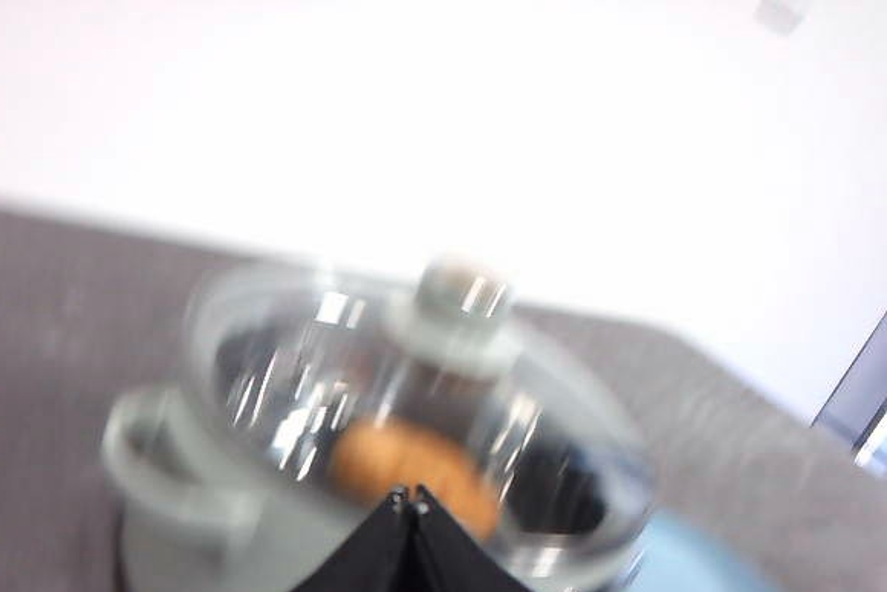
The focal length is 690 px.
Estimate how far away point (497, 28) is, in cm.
82.2
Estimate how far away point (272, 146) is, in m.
0.792
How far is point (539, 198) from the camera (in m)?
0.981
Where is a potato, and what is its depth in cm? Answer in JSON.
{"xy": [407, 465], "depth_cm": 35.2}
